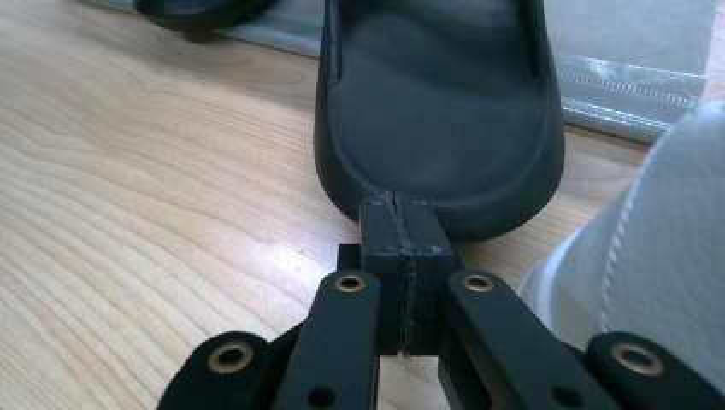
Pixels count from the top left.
(1) closer to camera: the point at (395, 219) or the point at (48, 159)?
Solution: the point at (395, 219)
(2) How far is the point at (158, 352) from me, looking through this camera?
Solution: 14.0 cm
(3) What's the camera depth reading for the point at (127, 229)?
Solution: 17.3 cm
(4) So how far away from us is the point at (445, 79) in this picture?
Solution: 14.1 cm
(5) From the camera, how far is the point at (430, 392)?
Solution: 12.1 cm
(6) Give me the range from the camera to the point at (151, 127).
Solution: 21.0 cm
